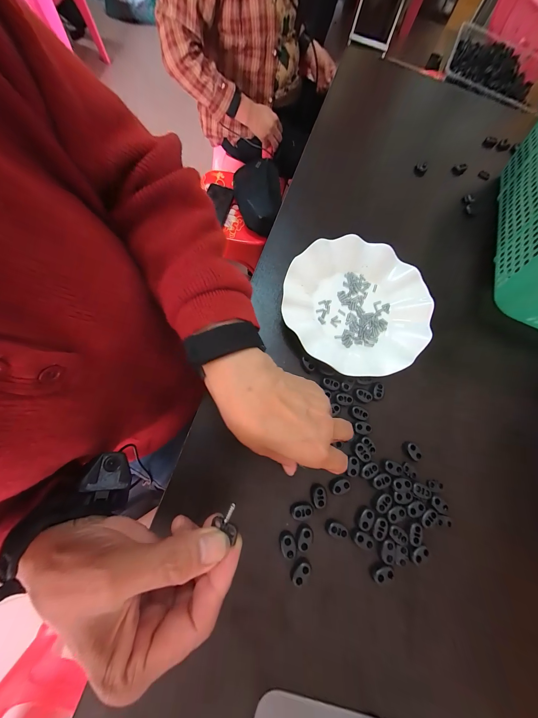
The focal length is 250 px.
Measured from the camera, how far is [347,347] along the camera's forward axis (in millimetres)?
299

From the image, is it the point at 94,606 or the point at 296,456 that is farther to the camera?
the point at 296,456

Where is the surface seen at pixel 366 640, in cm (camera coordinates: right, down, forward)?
(8.7, 25.3, 22.2)

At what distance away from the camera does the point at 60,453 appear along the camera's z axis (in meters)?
0.17

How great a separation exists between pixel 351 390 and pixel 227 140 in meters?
1.02

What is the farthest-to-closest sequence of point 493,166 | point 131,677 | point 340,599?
1. point 493,166
2. point 340,599
3. point 131,677

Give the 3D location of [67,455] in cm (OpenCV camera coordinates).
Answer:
(-14.3, 6.9, 17.6)

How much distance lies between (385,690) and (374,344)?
1.045 ft

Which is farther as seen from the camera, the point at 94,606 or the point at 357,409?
the point at 357,409

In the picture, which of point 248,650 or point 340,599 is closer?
point 248,650

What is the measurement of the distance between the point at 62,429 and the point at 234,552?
13.4cm

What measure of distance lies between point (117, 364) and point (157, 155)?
16.0cm

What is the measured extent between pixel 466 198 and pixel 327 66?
2.719 feet

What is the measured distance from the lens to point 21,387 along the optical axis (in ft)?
0.44

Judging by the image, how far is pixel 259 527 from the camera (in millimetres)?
243

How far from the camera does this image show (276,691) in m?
0.20

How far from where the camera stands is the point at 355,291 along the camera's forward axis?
1.064 feet

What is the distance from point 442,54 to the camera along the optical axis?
1639mm

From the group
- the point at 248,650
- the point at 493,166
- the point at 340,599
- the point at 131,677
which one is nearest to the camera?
the point at 131,677

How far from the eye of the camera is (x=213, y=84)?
654mm

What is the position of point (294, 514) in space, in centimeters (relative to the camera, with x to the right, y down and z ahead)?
(2.6, 15.3, 24.3)

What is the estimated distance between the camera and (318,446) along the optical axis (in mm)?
182

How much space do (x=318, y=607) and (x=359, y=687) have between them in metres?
0.06
